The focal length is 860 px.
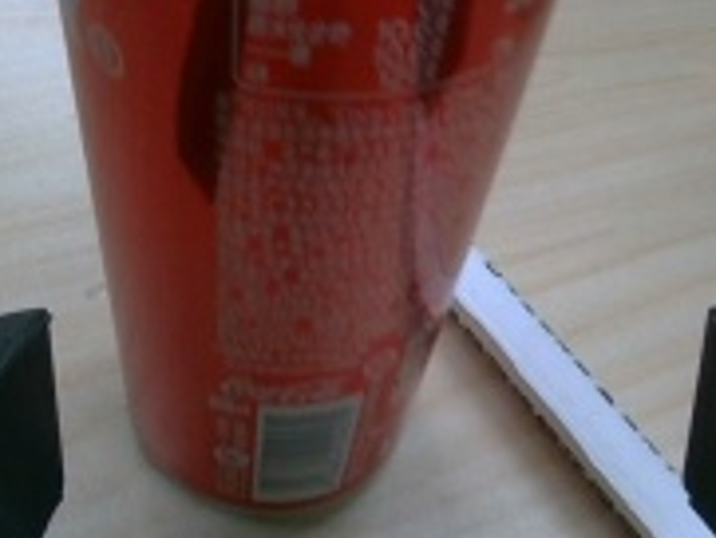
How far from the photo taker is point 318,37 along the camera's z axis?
0.081 meters

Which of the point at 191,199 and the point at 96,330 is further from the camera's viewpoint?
the point at 96,330

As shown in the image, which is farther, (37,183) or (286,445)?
(37,183)

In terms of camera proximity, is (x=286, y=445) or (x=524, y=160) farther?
(x=524, y=160)

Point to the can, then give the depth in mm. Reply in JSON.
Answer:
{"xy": [314, 164], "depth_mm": 92}

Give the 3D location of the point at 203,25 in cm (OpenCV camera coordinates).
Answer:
(-1.5, -2.3, 8.1)

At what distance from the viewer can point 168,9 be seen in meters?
0.081

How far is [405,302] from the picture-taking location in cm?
11.5

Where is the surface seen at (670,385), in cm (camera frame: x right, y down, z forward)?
(6.8, 2.6, 19.0)

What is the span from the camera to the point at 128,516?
15.5 cm

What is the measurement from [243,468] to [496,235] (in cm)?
9.7

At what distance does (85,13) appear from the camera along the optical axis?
8.8cm

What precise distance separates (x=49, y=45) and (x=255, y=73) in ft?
0.575

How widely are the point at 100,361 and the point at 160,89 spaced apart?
0.100 meters

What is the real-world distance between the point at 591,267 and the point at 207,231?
0.427ft

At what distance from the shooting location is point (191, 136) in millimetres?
91

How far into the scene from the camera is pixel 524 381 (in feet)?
0.585

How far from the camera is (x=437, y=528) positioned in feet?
0.530
